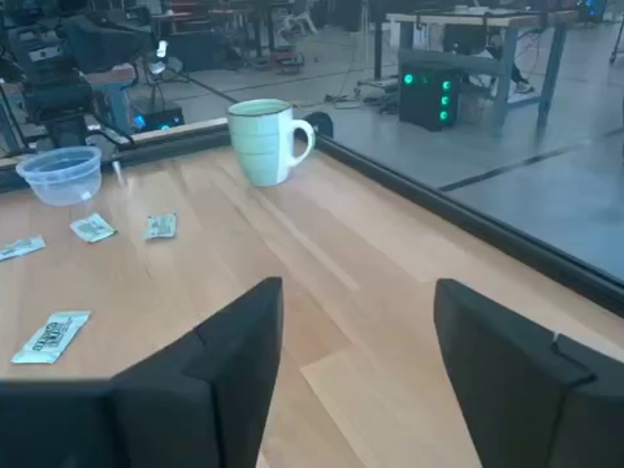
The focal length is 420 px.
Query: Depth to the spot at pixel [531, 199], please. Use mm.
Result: 2466 mm.
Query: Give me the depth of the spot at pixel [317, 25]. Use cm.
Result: 421.6 cm.
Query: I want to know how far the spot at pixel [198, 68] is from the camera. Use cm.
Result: 420.4 cm.
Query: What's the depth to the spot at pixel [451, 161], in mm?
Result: 2997 mm.
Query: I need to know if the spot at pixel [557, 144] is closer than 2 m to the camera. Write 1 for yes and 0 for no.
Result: 0
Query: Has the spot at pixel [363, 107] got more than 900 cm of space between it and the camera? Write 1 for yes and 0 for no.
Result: 0
